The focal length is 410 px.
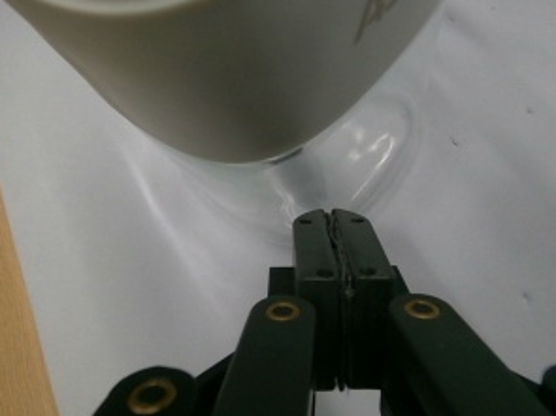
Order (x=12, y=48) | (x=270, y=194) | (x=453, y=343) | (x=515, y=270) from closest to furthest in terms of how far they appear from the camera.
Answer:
(x=453, y=343) < (x=515, y=270) < (x=270, y=194) < (x=12, y=48)

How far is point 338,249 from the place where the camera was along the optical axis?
0.298 feet

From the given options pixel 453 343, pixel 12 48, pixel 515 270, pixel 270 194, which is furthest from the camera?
pixel 12 48

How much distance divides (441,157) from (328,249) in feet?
0.247

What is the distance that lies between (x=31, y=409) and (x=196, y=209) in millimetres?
90

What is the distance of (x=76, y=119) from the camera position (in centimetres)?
17.9

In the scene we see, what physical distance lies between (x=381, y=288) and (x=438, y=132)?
3.51 inches

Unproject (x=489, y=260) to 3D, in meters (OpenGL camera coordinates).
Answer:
(0.068, -0.017, -0.129)

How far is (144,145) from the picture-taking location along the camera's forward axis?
0.551ft

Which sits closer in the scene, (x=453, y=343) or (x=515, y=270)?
(x=453, y=343)

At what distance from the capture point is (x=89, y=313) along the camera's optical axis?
0.149 m

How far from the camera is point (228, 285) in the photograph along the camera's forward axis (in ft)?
0.468

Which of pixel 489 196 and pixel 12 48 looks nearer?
pixel 489 196

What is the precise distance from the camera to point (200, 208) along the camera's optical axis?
0.154m

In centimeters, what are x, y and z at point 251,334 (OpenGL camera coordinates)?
(-0.4, -2.0, -6.5)

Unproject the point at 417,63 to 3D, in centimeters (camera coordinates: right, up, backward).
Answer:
(5.3, 5.6, -15.5)

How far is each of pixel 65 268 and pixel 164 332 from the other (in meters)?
0.049

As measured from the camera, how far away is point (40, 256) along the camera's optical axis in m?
0.160

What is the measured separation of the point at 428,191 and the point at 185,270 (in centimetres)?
9.0

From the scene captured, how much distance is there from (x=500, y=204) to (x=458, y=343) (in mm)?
90

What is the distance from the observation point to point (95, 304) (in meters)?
0.150

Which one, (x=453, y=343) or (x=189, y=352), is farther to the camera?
(x=189, y=352)

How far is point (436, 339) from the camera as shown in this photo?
0.061 m
